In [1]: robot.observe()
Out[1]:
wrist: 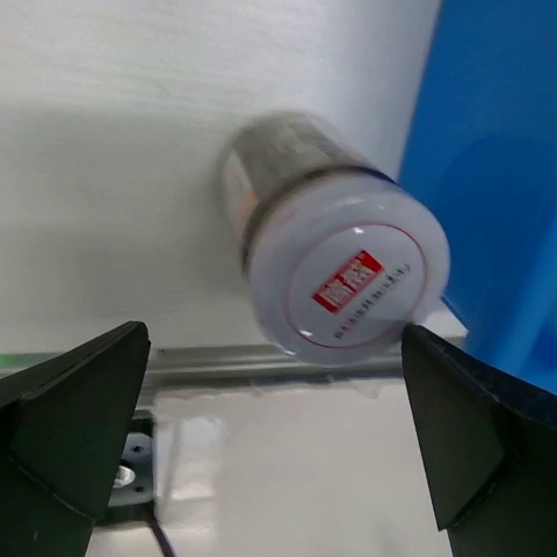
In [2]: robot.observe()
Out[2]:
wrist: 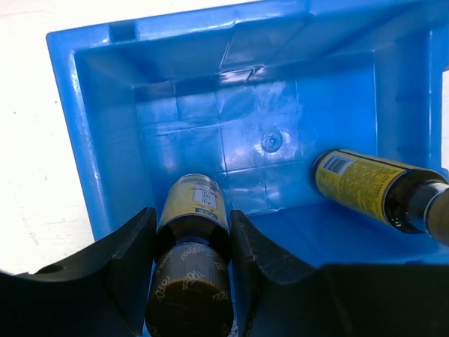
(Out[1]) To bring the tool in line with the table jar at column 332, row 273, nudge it right.
